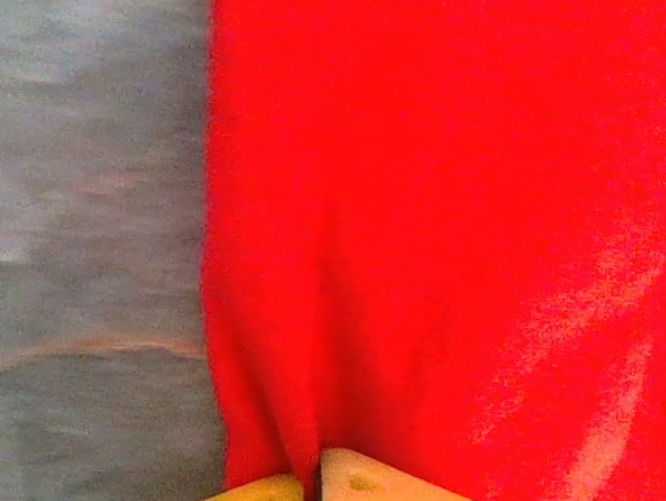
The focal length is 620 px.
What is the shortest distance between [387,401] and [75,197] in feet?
0.168

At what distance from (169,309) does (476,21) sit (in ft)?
0.185

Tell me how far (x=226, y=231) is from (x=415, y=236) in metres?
0.026

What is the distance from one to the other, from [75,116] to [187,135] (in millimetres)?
14

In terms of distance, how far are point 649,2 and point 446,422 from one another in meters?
0.066

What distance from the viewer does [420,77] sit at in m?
0.082

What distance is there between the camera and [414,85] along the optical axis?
82 mm

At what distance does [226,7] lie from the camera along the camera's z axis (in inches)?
2.94

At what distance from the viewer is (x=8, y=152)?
7.3cm

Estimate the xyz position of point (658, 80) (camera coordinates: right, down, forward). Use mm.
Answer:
(47, -24, 90)

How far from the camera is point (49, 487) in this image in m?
0.085

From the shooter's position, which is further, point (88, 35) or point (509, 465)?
point (509, 465)

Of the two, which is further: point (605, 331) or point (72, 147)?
point (605, 331)

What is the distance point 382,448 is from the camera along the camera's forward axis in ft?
0.297

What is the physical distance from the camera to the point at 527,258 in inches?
3.55

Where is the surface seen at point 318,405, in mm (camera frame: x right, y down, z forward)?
(-2, 22, 88)

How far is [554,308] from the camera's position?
9.2 centimetres

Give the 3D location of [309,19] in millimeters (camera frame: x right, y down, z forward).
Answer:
(-3, -29, 78)

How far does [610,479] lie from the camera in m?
0.103
